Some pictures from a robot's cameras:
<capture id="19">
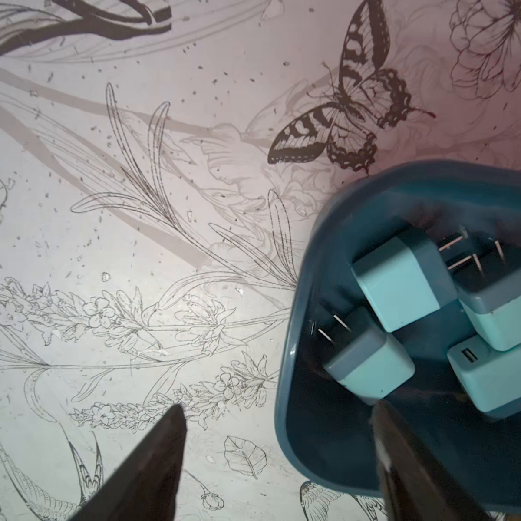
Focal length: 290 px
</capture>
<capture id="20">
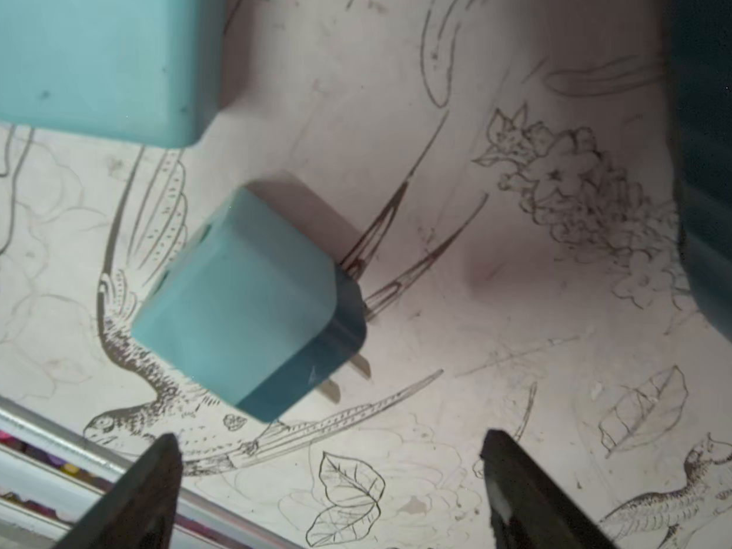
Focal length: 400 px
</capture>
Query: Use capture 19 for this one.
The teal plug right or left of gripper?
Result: right
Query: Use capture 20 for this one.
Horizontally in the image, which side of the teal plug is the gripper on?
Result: right
